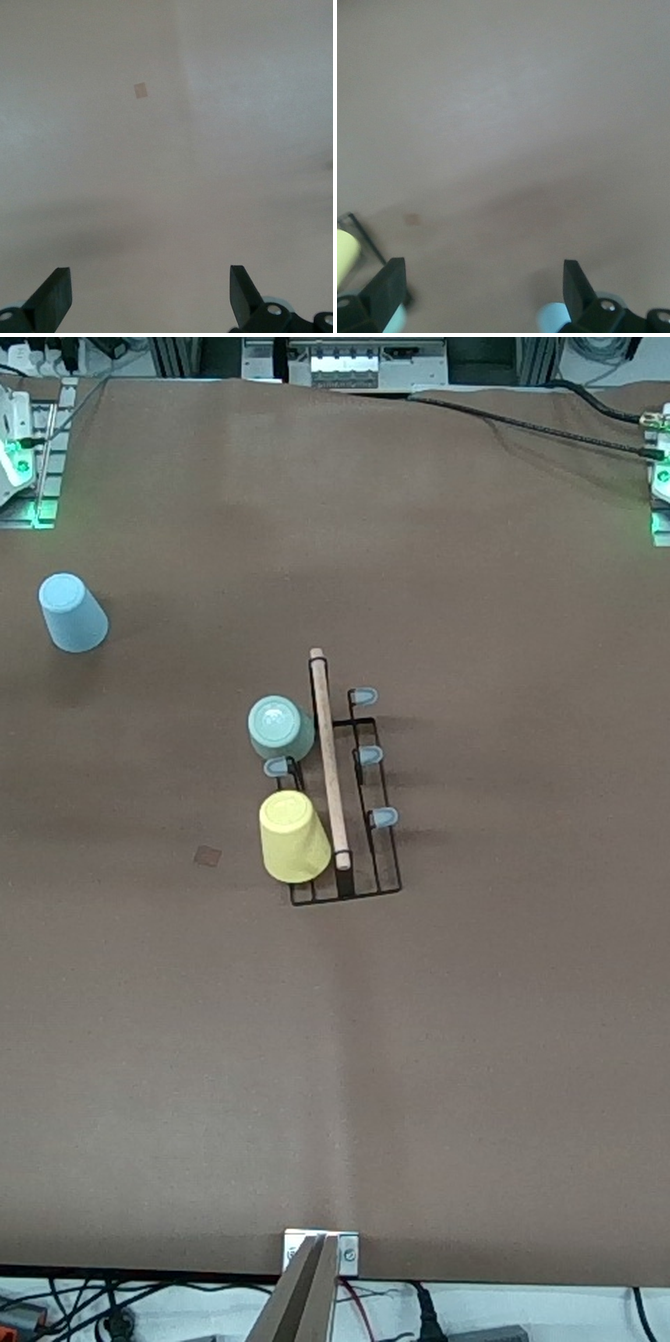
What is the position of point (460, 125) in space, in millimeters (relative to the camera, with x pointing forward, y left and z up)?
(507, 82, 78)

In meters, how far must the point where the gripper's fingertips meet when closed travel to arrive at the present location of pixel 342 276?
0.374

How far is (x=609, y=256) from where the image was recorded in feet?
1.785

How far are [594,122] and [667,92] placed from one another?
0.145m

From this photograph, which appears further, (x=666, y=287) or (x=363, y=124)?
(x=666, y=287)

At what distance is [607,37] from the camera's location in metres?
0.483

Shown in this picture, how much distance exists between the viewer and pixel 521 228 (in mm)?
537

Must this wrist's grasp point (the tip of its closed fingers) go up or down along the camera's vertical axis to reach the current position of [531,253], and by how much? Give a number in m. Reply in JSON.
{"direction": "down", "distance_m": 0.117}

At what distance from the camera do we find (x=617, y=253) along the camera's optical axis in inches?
21.38

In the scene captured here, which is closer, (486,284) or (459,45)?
(459,45)

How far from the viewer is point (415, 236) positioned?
21.26 inches

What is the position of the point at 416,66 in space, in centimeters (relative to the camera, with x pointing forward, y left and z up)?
(49.2, 16.0, 18.4)

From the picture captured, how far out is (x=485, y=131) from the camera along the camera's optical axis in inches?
20.04

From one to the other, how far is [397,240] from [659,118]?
0.563 metres

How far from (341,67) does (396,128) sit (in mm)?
146

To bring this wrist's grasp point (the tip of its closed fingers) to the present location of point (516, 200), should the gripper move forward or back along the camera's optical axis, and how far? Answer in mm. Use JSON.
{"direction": "forward", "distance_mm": 365}

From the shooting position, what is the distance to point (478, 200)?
1.736ft

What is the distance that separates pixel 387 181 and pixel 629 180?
1.550 feet

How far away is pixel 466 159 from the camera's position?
0.517 meters

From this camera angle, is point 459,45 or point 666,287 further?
point 666,287

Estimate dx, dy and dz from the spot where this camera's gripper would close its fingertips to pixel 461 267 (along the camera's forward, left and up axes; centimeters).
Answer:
(38.6, 7.6, -14.9)

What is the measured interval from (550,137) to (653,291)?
1.281 ft

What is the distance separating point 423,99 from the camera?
0.501 meters

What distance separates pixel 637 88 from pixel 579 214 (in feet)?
0.857

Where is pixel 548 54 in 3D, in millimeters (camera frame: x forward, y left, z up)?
(488, -83, 206)
